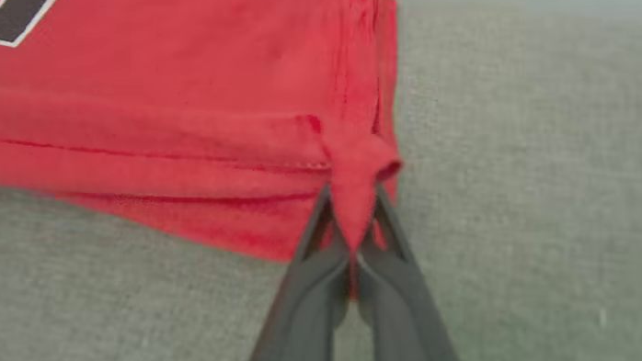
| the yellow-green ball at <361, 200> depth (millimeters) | not found |
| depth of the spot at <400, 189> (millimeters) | 155 |
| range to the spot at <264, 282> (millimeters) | 137 |
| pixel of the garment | <129, 51> |
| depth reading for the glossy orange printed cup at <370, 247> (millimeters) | not visible |
